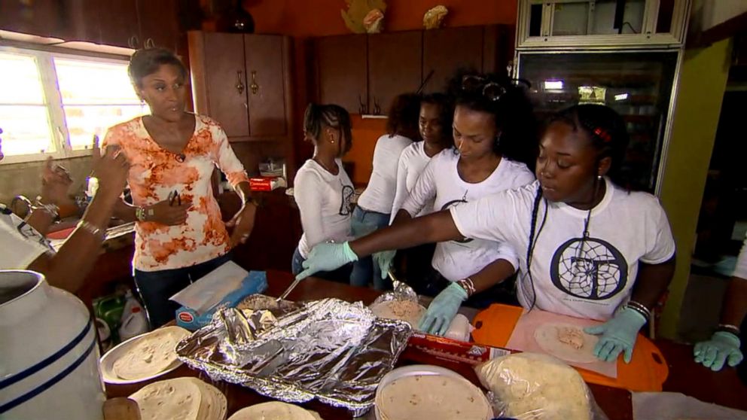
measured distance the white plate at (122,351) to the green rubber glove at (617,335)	110.9 centimetres
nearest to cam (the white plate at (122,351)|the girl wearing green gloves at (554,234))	the white plate
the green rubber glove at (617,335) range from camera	111.5 centimetres
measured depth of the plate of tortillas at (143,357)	110.7 centimetres
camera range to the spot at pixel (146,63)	154.8 centimetres
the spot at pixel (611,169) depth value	129.8 centimetres
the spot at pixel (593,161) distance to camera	124.0 centimetres
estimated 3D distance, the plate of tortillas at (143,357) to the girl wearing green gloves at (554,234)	104.2 centimetres
